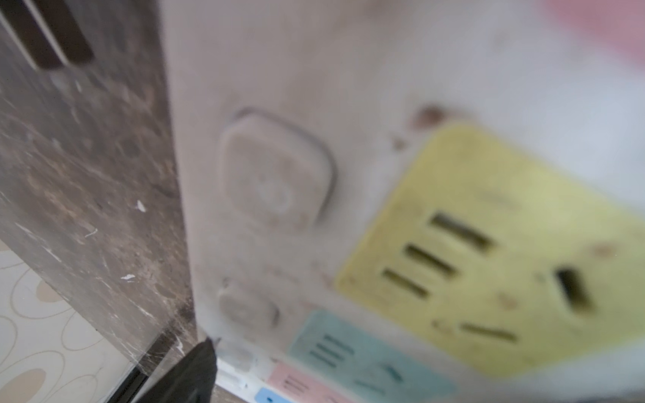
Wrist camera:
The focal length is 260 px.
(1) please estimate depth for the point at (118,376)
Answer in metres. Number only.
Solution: 0.539
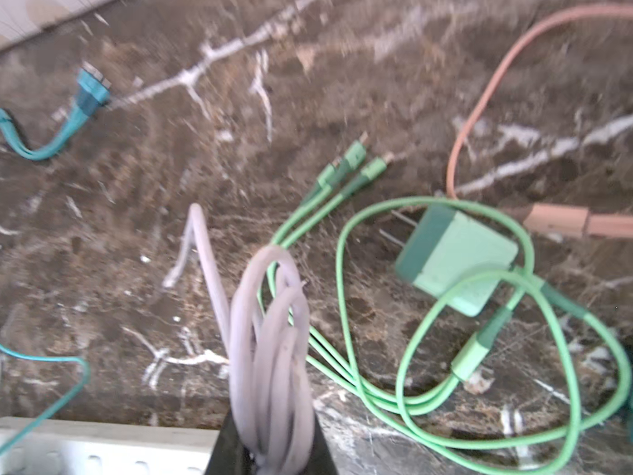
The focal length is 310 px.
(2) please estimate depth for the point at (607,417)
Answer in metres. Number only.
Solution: 0.167
